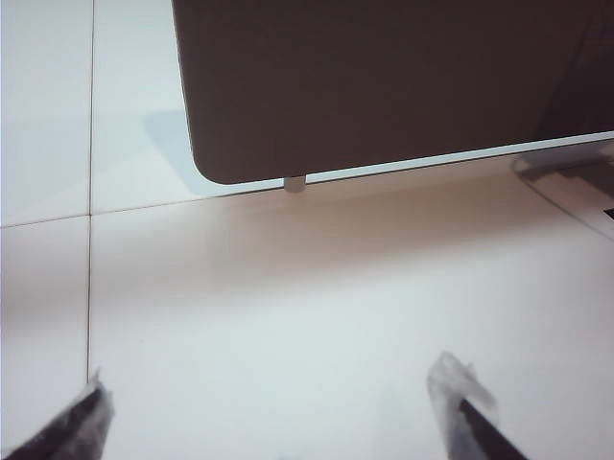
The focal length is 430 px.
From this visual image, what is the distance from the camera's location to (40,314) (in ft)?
1.078

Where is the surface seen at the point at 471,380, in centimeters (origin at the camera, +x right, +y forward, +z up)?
(11.3, 31.5, -10.8)

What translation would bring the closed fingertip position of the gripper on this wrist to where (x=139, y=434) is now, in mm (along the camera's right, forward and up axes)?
(-100, 177, -88)

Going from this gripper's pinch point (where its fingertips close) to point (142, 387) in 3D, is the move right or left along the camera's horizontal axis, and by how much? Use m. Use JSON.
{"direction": "left", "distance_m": 0.106}

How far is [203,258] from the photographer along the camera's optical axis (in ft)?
1.255

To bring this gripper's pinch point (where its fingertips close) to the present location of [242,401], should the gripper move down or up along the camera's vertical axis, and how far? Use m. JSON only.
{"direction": "down", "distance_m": 0.076}

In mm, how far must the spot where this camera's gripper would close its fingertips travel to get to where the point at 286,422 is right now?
207

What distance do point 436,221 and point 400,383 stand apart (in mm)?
190

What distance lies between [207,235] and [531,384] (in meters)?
0.291

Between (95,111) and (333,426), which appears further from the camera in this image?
(95,111)

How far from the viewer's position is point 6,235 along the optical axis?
385mm

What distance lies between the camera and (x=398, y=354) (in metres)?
0.327

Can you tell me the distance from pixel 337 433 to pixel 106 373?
16.1cm

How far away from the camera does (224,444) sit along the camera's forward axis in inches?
10.66

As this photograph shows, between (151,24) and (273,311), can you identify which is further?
(151,24)

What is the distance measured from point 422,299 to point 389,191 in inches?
5.86

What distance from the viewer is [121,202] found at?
429mm

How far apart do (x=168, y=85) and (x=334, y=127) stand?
0.324 metres

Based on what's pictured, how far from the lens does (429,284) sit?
38.0 cm

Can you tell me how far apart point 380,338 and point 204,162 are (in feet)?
0.716

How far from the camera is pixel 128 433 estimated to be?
0.271 m

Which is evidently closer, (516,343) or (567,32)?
(516,343)

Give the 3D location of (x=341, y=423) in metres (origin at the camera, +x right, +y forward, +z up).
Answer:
(0.017, 0.286, -0.126)

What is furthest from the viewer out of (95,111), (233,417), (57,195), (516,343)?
(95,111)

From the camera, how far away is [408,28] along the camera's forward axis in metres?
0.369

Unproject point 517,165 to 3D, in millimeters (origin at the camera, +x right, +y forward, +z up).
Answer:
(247, 533, 80)

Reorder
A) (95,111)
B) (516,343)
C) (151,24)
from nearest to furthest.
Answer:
1. (516,343)
2. (95,111)
3. (151,24)
